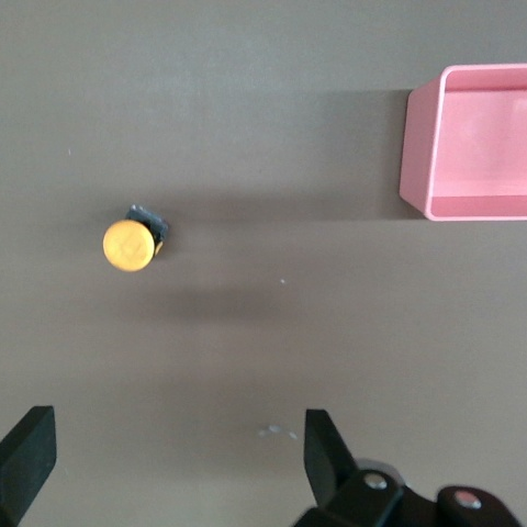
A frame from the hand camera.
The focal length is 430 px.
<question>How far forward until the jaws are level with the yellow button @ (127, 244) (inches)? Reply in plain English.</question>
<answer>The forward distance from the fingertips along the gripper's pointing direction to the yellow button @ (127, 244) is 6.4in.</answer>
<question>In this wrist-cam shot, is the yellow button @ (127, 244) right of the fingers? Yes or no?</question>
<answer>no</answer>
